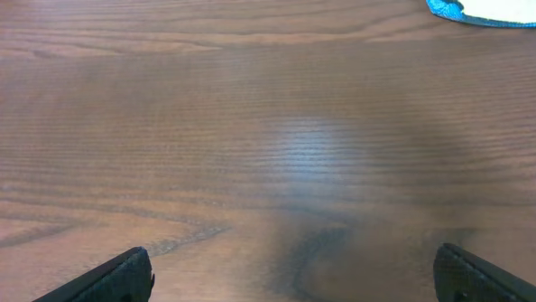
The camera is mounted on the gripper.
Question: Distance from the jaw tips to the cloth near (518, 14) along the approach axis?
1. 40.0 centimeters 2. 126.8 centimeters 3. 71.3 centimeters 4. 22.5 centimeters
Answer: 4. 22.5 centimeters

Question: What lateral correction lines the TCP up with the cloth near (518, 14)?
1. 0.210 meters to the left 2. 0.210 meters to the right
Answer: 2. 0.210 meters to the right

